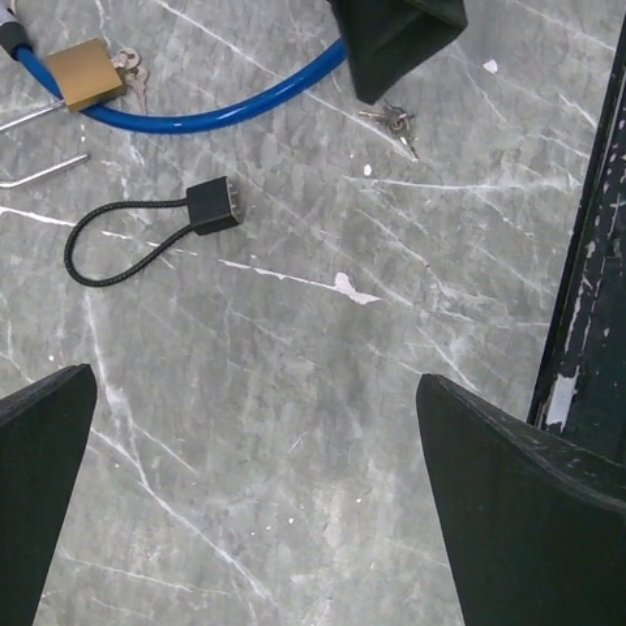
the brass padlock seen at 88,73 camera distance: 431 mm
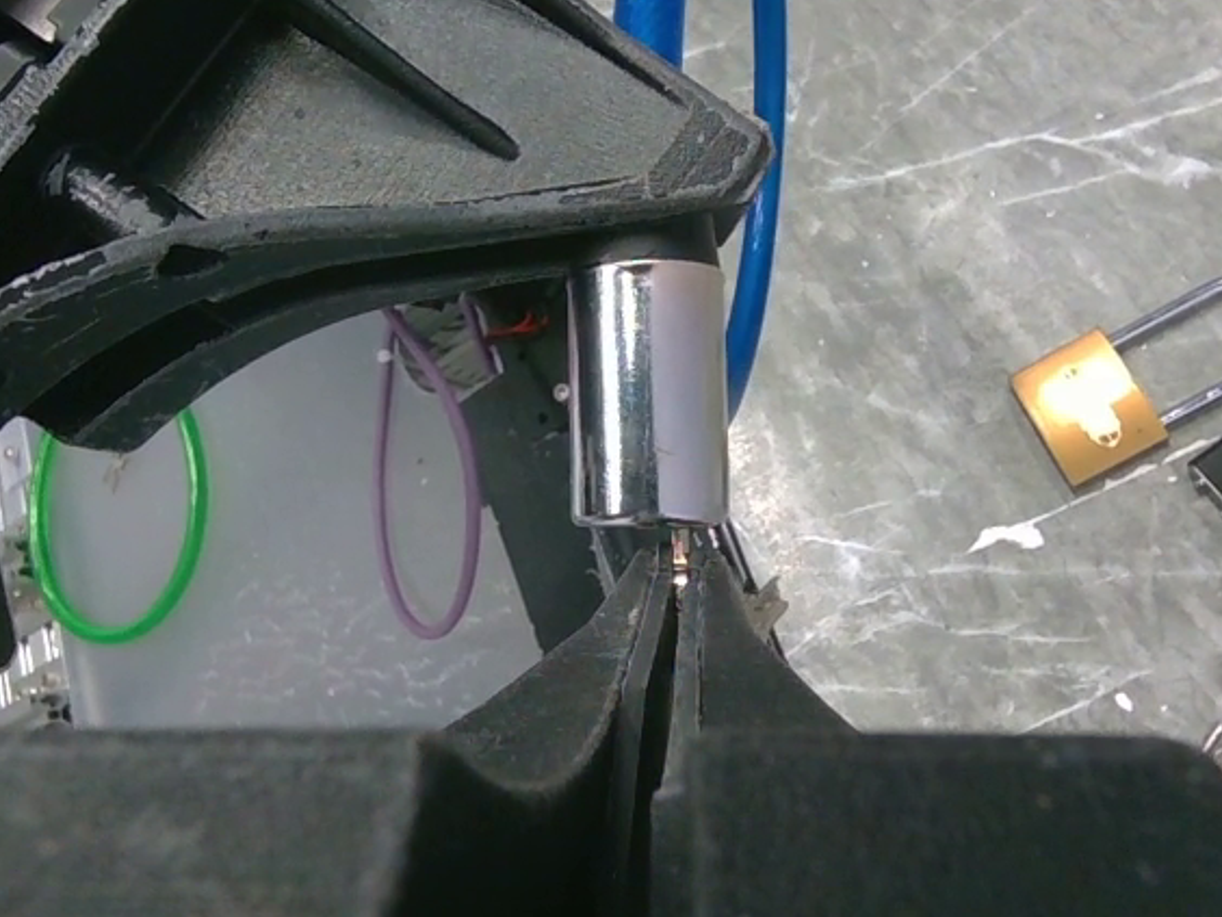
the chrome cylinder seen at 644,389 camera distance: 140 mm
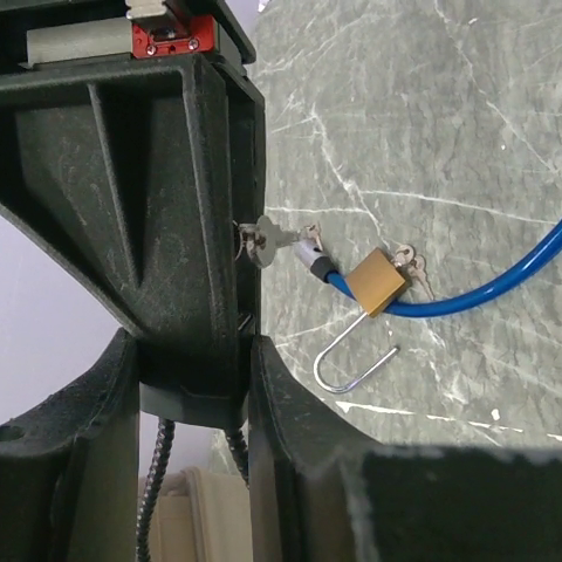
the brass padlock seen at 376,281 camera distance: 461 mm
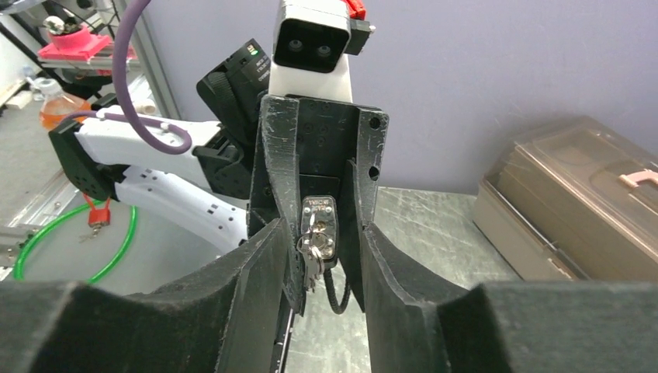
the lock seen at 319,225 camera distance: 166 mm
